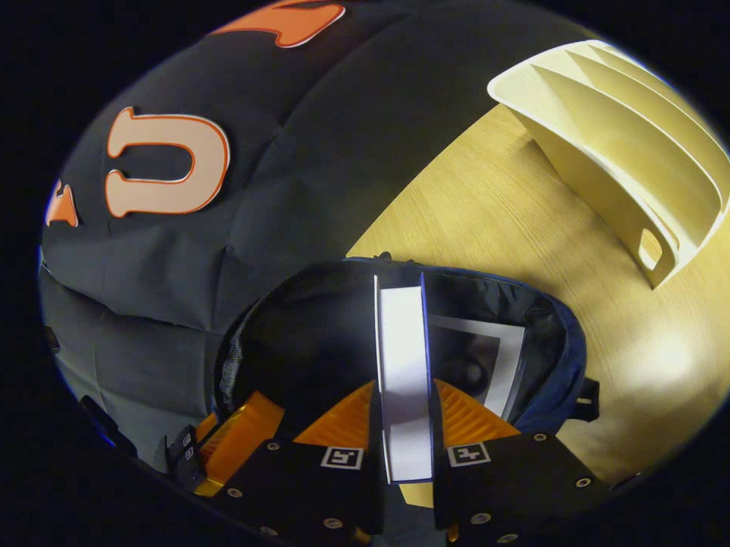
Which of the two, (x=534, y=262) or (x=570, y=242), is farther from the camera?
(x=534, y=262)

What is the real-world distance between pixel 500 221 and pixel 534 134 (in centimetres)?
17.4

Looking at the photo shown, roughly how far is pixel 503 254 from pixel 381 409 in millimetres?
298

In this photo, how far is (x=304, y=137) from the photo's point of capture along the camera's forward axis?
0.35 m

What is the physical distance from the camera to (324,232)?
610mm

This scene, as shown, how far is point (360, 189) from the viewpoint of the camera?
507 millimetres

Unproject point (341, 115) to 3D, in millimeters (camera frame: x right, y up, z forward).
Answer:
(-49, 301, 333)

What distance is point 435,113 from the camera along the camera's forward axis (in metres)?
0.36

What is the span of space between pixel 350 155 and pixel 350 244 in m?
0.31

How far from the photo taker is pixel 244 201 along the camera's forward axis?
44.4cm

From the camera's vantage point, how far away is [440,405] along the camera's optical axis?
0.342ft

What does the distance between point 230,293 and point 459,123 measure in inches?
28.16

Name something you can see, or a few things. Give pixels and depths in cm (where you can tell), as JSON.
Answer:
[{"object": "cream bookshelf", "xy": [622, 144]}, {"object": "wooden table", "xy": [516, 220], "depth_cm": 29.9}]

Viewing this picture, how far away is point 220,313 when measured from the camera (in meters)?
0.59

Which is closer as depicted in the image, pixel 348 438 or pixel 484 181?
pixel 348 438

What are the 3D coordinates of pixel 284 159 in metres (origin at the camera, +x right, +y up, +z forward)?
(-0.152, 0.235, 0.387)

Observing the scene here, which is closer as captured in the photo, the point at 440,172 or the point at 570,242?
the point at 570,242

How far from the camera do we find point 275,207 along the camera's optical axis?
0.48 m
